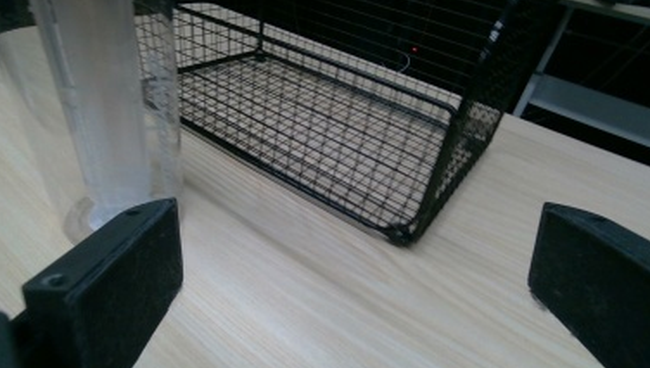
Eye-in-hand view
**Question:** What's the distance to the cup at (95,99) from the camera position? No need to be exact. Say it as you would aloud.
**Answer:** One hundred sixty-four millimetres

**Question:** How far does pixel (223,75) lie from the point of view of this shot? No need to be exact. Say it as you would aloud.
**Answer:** Four hundred forty-three millimetres

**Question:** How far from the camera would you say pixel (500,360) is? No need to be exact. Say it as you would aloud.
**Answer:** Two hundred four millimetres

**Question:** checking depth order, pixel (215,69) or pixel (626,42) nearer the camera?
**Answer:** Pixel (215,69)

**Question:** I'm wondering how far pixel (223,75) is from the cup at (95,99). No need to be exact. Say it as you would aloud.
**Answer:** Two hundred ninety-five millimetres

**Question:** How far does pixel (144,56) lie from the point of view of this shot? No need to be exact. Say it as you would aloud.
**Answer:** One hundred sixty-nine millimetres

